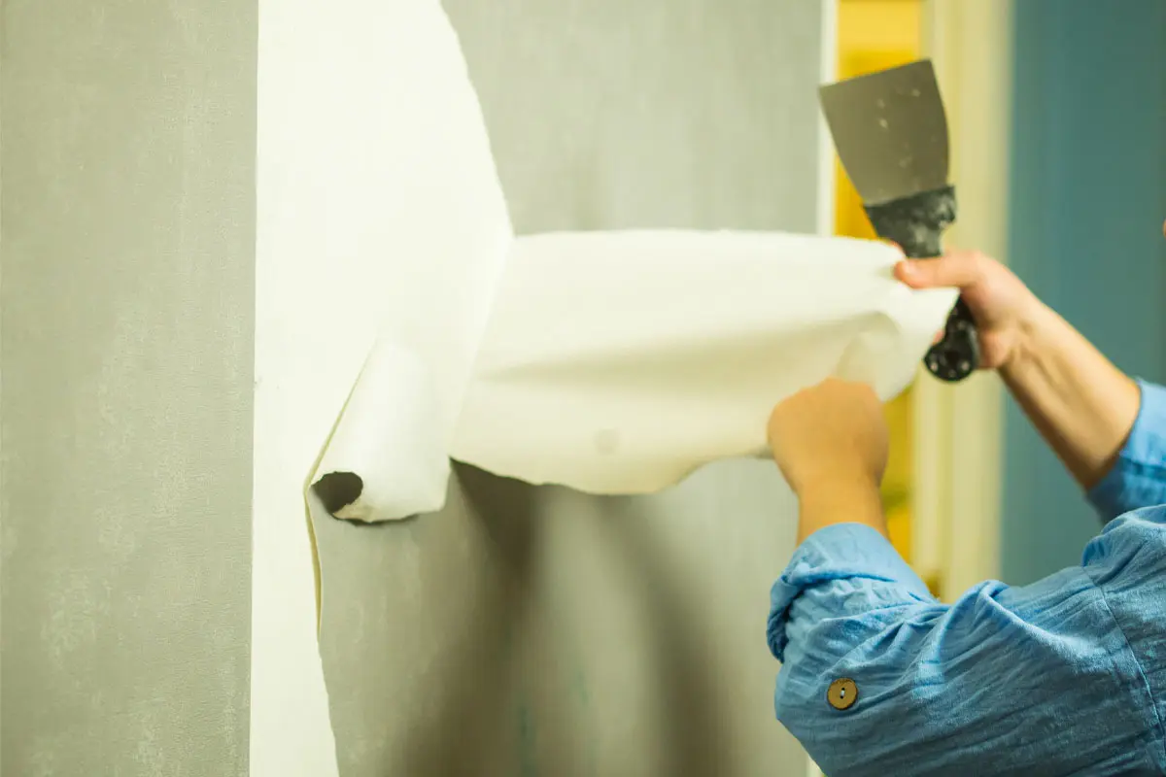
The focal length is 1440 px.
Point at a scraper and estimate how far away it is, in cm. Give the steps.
Location: (905, 179)
Edges: (873, 74), (963, 377)
Apparent span = sqrt((963 - 873)^2 + (377 - 74)^2) = 316 px
Real span ≈ 8.5 cm
Distance from the camera = focal length * real span / apparent span = 1440 * 8.5 / 316 = 38.7 cm
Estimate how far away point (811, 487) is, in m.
0.352
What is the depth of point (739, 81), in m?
0.473
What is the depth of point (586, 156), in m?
0.405
